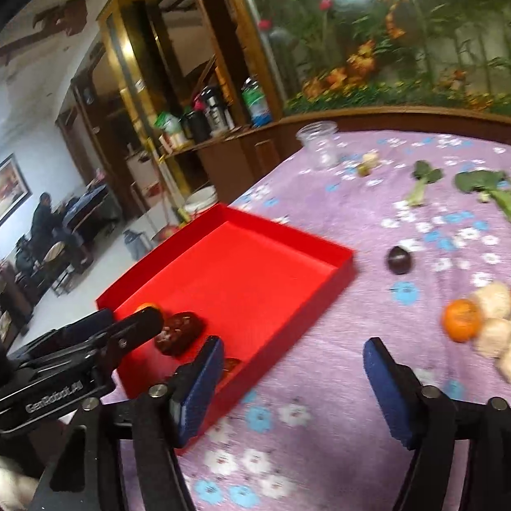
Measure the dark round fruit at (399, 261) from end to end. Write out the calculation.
Physical size ≈ 2.8 cm
Endpoints: (399, 245), (399, 275)
Size in pixels = 275 − 245 = 30 px
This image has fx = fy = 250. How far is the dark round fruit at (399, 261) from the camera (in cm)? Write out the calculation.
Distance = focal length × physical size ÷ size in pixels = 250 × 2.8 ÷ 30 = 23.3 cm
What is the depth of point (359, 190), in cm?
37.5
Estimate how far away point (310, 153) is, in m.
0.46
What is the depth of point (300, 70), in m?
1.09
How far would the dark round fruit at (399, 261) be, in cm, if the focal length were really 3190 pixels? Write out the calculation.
Distance = focal length × physical size ÷ size in pixels = 3190 × 2.8 ÷ 30 = 297.7 cm
